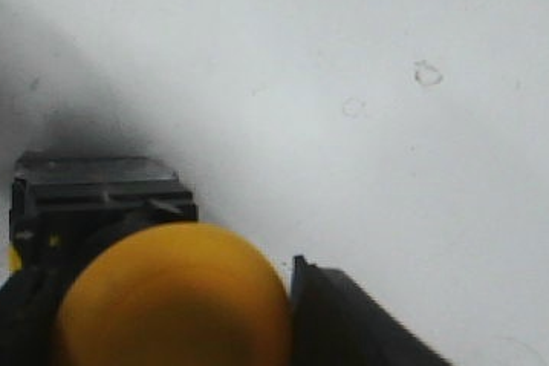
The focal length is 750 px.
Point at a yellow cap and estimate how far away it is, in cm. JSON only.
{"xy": [173, 334], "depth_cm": 10.9}
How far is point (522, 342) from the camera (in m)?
0.23
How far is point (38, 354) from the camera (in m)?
0.11
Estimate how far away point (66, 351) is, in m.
0.11
